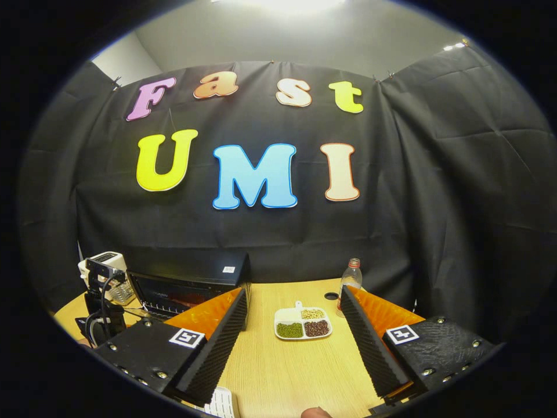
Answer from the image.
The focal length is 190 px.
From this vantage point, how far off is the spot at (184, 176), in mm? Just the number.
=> 695
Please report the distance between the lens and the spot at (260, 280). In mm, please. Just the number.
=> 685
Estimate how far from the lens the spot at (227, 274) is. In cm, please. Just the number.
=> 39.0
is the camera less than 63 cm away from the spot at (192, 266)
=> Yes.
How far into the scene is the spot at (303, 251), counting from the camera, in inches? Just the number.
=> 28.5
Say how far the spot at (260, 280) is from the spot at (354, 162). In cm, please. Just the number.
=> 70.1
